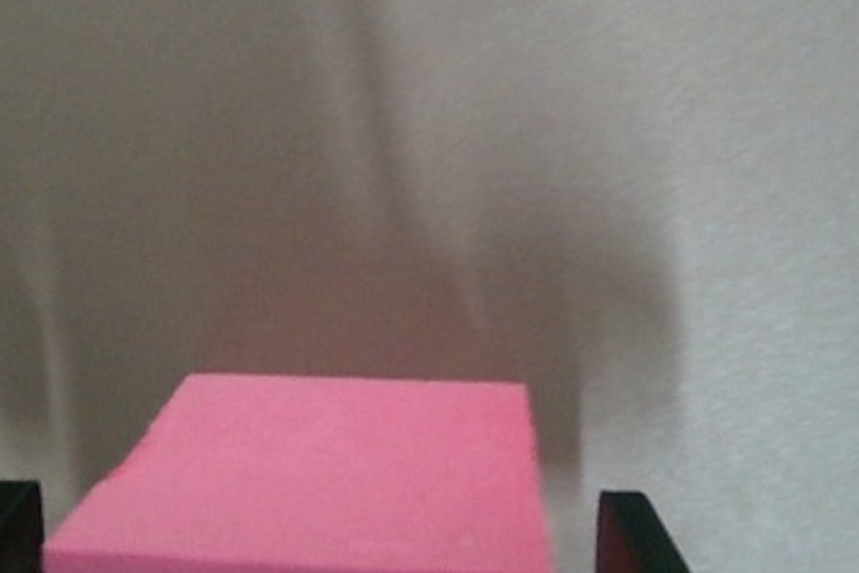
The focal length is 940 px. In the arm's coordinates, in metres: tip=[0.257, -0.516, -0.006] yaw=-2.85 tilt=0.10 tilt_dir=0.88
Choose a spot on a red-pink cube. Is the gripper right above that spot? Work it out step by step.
Red-pink cube: at (302, 559)
Spot straight below the gripper: (325, 527)
Error right in the picture ≈ 0.006 m (measured in the arm's xy plane; from this camera angle, the point appears left of the landing spot)
Error up in the picture ≈ 0.027 m (measured in the arm's xy plane; from this camera angle, the point appears below the landing spot)
Picture right, in the arm's axes = (cos(yaw), sin(yaw)) = (cos(-2.85), sin(-2.85)) = (-0.958, -0.287)
Picture up, in the arm's axes = (-sin(yaw), cos(yaw)) = (0.287, -0.958)
Move = error right × picture right + error up × picture up = 0.006 × (-0.958, -0.287) + 0.027 × (0.287, -0.958) = (0.002, -0.028) m
New position = tip + move = (0.257, -0.516) + (0.002, -0.028) = (0.259, -0.544) m
Distance to move = √(0.002² + (-0.028)²) = 0.028 m
Lined up (within 0.02 m)? 0.028 ≥ 0.02, so no
